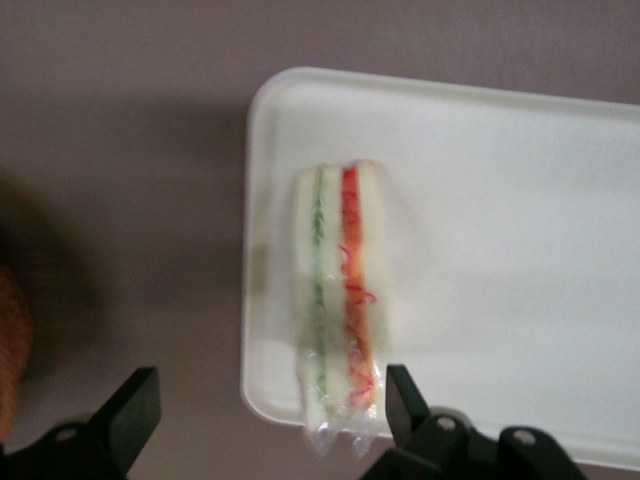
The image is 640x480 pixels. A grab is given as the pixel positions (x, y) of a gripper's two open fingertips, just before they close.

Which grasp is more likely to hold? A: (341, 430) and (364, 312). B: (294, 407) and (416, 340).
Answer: B

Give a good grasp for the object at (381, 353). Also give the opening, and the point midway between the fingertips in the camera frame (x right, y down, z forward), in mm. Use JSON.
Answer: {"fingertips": [[266, 284], [415, 316]], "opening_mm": 88, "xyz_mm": [10, 32, 225]}

